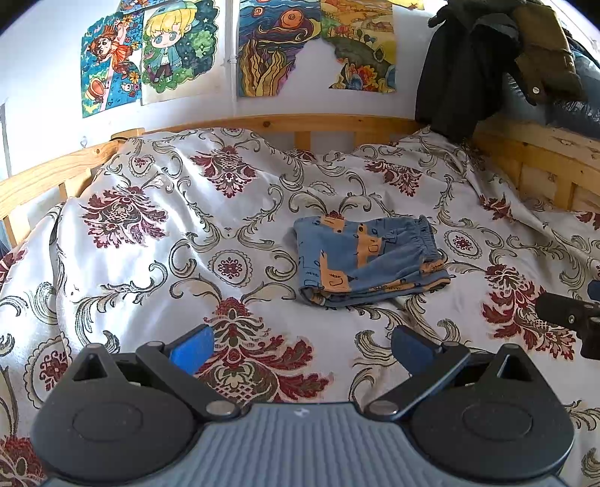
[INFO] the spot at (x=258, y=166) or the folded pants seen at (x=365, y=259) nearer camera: the folded pants seen at (x=365, y=259)
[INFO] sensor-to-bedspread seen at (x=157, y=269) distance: 0.329 m
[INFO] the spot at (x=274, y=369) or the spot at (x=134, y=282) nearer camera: the spot at (x=274, y=369)
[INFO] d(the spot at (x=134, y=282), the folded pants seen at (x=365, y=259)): 0.295 m
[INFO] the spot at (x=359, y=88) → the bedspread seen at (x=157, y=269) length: 0.801 m
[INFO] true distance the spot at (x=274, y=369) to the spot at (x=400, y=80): 0.951 m
